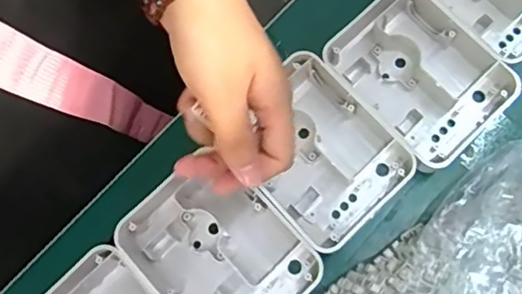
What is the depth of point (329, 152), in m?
0.399
